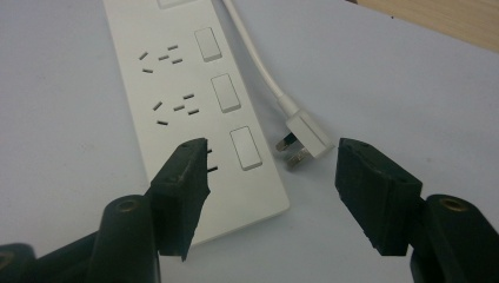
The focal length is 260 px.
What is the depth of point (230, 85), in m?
0.188
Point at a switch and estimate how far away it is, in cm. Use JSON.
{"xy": [248, 156], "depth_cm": 17.4}
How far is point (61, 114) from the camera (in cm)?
20.8
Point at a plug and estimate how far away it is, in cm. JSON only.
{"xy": [307, 132], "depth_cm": 17.0}
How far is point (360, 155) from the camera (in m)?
0.085
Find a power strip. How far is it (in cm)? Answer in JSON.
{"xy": [190, 103], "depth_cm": 18.6}
